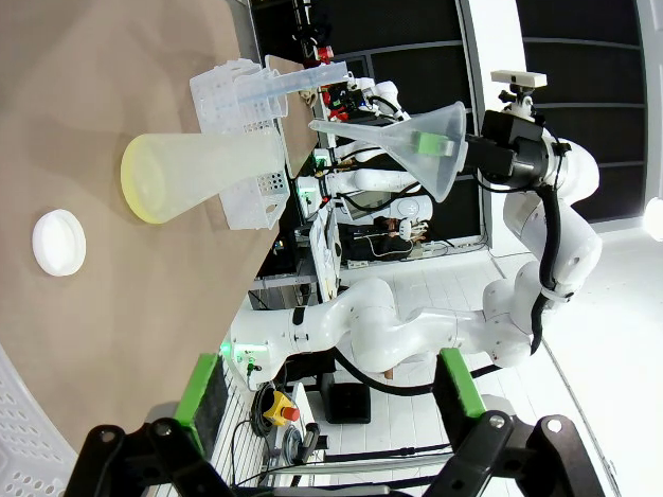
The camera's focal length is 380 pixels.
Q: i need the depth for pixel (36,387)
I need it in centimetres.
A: 20.7 centimetres
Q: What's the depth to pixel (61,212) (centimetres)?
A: 25.7 centimetres
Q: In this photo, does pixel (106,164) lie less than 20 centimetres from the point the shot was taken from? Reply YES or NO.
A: NO
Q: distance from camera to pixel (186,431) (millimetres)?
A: 98 millimetres
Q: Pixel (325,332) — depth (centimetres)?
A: 86.1 centimetres
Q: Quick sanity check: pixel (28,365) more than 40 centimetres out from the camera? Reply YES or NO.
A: NO
